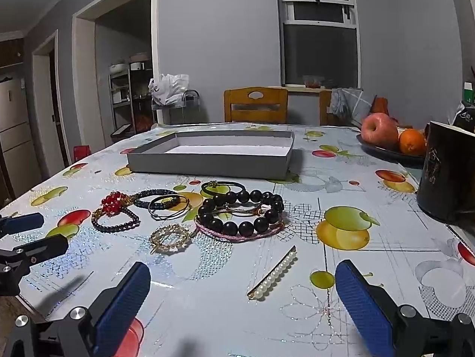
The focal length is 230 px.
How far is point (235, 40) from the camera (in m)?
1.285
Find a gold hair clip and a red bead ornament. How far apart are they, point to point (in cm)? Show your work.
Gold hair clip: pixel (170, 238), depth ≈ 22.0 cm
Red bead ornament: pixel (111, 200), depth ≈ 28.4 cm
Offset across the image ≈ 11.4 cm
Depth offset = 28.4 - 22.0 = 6.4 cm
Straight-line distance = √(offset across the image² + depth offset²) = √(11.4² + 6.4²) = 13.1 cm
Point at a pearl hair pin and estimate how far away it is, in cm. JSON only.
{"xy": [273, 273], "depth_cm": 16.8}
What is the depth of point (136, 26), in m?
2.292
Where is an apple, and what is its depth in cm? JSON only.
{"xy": [380, 128], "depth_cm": 41.8}
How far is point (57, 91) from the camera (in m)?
1.870
